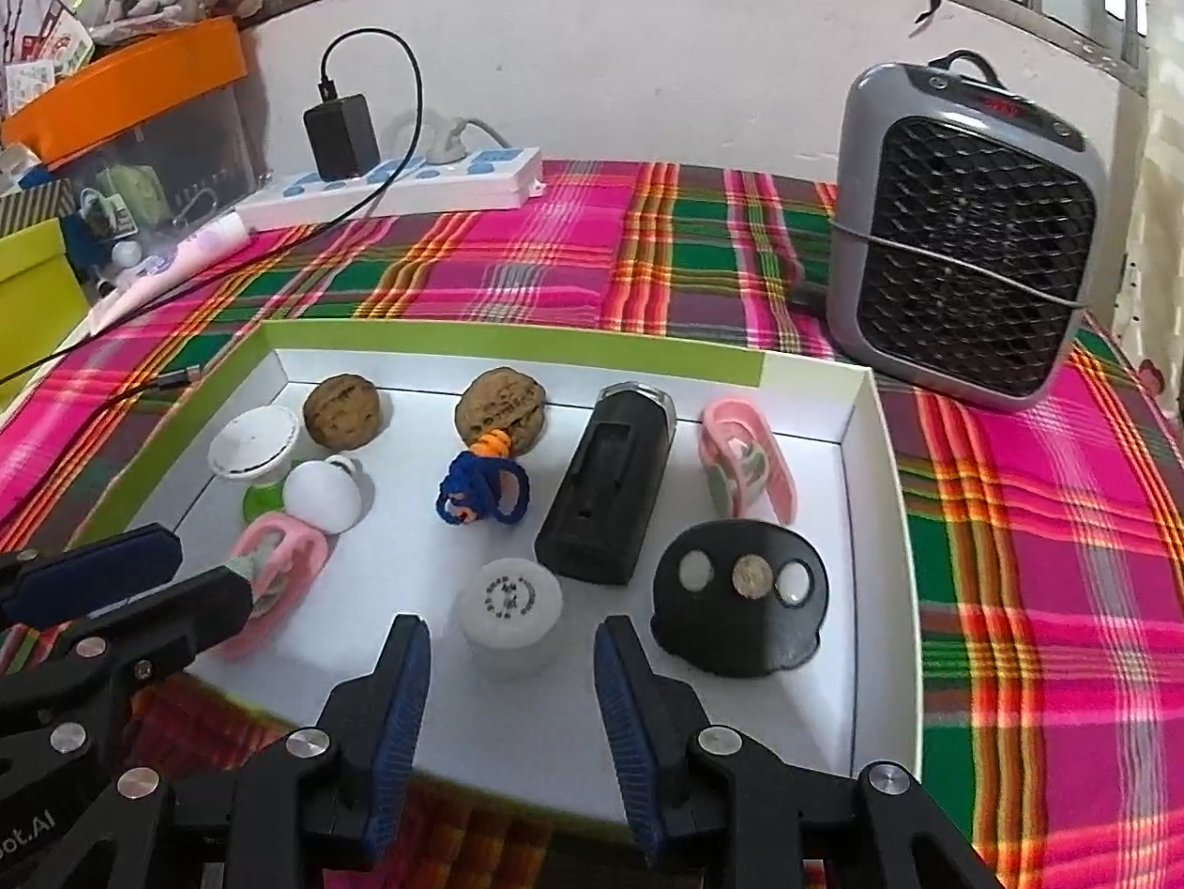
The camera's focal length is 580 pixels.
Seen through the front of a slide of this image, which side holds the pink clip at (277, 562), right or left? Left.
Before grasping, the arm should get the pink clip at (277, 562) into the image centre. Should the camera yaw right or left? Left.
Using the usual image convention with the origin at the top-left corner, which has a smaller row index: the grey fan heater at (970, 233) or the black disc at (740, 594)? The grey fan heater.
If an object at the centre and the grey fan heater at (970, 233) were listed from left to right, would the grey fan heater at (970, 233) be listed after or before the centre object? After.
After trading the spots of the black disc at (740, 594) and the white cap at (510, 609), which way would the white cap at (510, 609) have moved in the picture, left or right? Right.
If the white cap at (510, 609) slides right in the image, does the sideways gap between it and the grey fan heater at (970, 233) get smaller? Yes.
